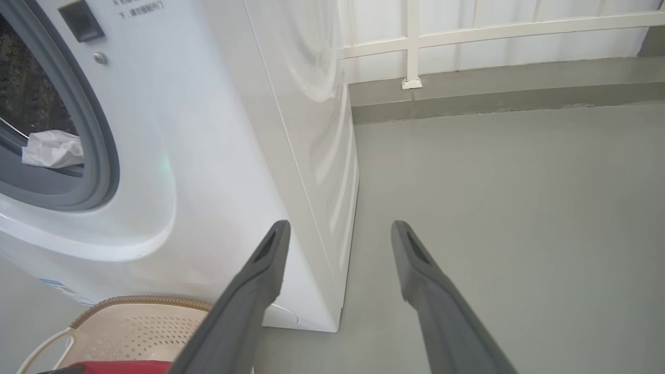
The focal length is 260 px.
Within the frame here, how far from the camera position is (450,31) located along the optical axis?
88.4 centimetres

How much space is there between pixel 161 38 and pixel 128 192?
19.9 centimetres

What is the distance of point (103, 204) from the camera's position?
0.299 m

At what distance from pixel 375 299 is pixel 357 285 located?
4.6 centimetres

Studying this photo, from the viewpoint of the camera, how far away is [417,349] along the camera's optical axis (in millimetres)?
404

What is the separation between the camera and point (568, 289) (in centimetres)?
42.2

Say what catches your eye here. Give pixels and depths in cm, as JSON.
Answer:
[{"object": "white railing", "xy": [467, 31], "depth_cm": 86.5}, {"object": "grey gasket", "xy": [98, 129], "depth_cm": 21.5}, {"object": "white cloth", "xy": [51, 148], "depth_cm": 33.9}]

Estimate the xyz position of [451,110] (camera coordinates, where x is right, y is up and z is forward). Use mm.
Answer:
(438, 362, 921)

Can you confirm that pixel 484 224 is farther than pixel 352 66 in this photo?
No

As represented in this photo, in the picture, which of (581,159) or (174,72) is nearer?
(174,72)

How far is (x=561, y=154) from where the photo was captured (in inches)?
26.26

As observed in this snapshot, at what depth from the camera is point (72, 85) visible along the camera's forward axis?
0.186 metres

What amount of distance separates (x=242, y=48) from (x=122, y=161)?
17.4 cm

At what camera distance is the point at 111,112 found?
20.2 centimetres

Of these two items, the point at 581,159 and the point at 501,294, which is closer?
the point at 501,294

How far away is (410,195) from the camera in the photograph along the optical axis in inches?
26.51

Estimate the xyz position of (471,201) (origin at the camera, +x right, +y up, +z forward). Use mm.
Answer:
(341, 20, 614)

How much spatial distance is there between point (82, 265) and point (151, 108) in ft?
1.220
